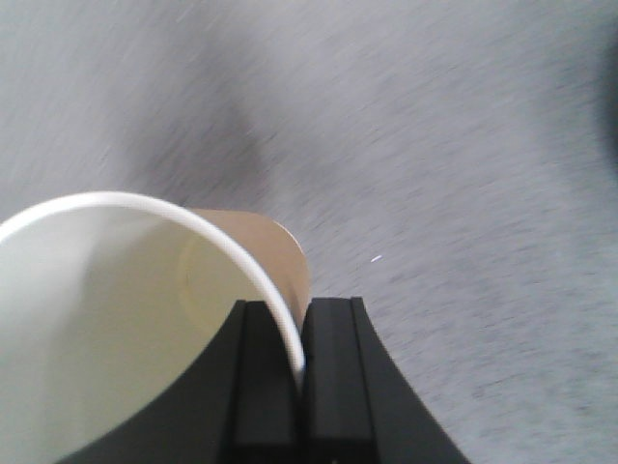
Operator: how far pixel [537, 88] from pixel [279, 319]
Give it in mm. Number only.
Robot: 327
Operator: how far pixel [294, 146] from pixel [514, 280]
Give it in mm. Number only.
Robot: 179
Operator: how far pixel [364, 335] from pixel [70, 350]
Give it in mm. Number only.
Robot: 99
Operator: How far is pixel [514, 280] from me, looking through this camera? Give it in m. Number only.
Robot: 0.321
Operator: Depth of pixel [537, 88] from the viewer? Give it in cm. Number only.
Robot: 34.5
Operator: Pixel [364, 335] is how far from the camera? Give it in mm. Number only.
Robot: 97
